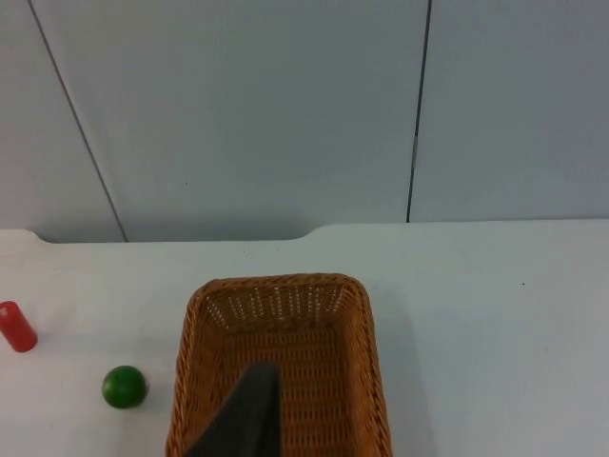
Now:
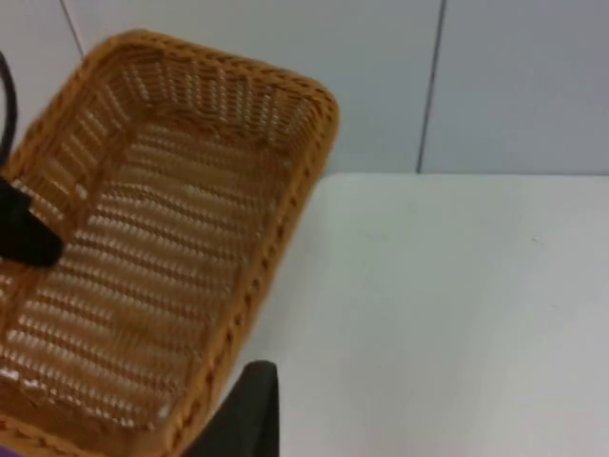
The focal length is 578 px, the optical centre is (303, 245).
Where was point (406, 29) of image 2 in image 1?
[387, 92]
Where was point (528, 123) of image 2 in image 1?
[511, 175]
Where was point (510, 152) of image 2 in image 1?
[496, 204]
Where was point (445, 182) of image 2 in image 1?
[435, 234]
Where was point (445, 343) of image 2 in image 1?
[443, 396]
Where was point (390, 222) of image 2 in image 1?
[382, 275]
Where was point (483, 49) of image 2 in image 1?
[462, 108]
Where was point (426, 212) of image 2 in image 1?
[417, 265]
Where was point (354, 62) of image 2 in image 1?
[339, 124]
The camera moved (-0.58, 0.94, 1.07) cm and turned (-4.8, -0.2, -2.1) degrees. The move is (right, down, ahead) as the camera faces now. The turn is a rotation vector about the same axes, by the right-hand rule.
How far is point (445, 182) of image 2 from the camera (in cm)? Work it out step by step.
In image 1: (435, 234)
Lens distortion: small
Without the rotation = (435, 234) rotated by (4.8, 0.2, 2.1) degrees = (439, 190)
Disparity in y = 190 - 182 = 8 px, too small to triangulate
Depth ~ 75.3 cm
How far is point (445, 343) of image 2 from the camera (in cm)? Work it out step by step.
In image 1: (443, 396)
Lens distortion: small
Without the rotation = (443, 396) rotated by (4.8, 0.2, 2.1) degrees = (438, 350)
Disparity in x = 438 - 445 = -7 px, too small to triangulate
Depth ~ 60.3 cm
